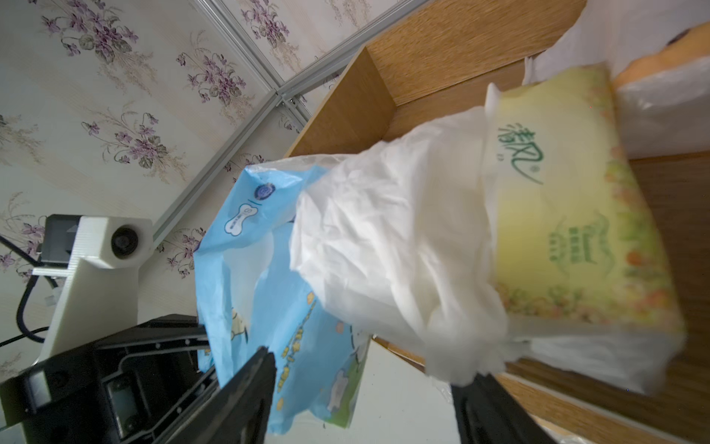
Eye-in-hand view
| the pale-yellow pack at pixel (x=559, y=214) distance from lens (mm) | 86 |
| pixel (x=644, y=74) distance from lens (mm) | 102 |
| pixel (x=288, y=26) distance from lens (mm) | 528 |
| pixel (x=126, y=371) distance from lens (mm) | 136 |
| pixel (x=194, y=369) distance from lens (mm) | 150 |
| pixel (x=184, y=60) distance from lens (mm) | 556 |
